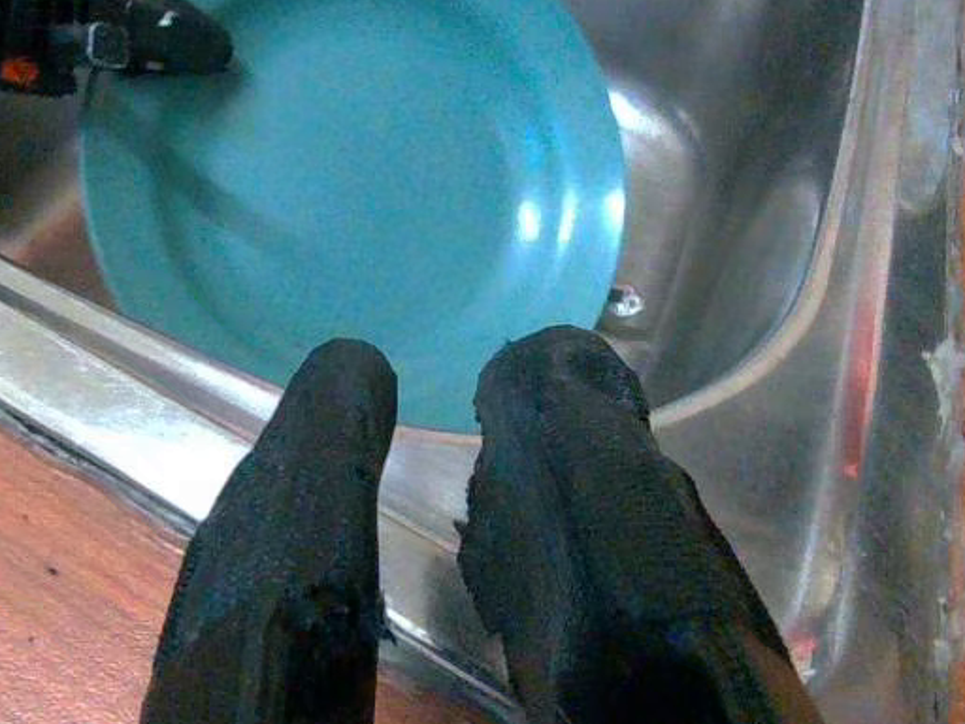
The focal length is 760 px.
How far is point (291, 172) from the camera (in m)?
0.30
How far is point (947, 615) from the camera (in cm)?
12.5
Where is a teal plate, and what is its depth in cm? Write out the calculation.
Location: (394, 178)
Edges: (140, 77), (620, 228)
Size in the image = √((620 - 140)² + (228 - 77)²) = 503 px
Actual size ≈ 19.9 cm
Depth = focal length × actual size / size in the image = 760 × 19.9 / 503 = 30.1 cm
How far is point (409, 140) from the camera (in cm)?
31.6
